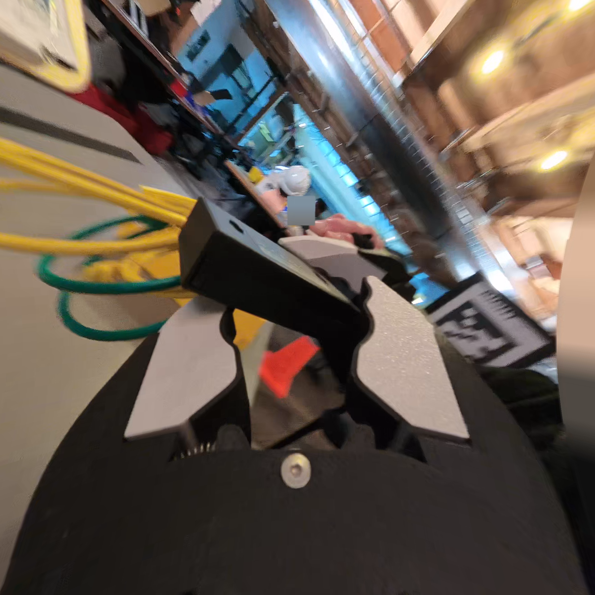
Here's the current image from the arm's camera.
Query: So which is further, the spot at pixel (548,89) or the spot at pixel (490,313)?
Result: The spot at pixel (548,89).
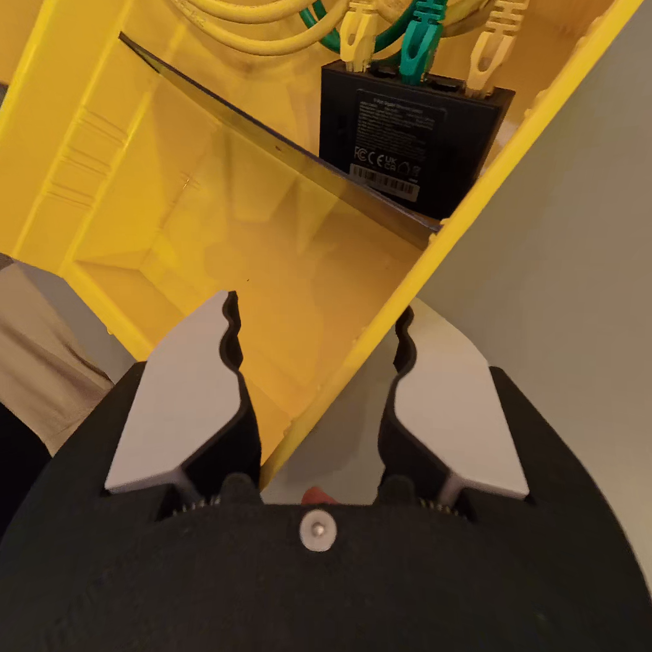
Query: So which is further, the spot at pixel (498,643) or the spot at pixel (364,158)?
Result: The spot at pixel (364,158).
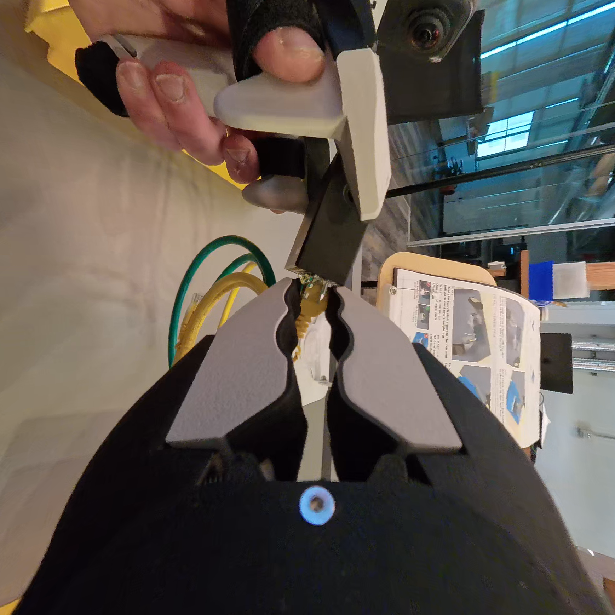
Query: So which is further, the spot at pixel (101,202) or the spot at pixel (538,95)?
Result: The spot at pixel (538,95).
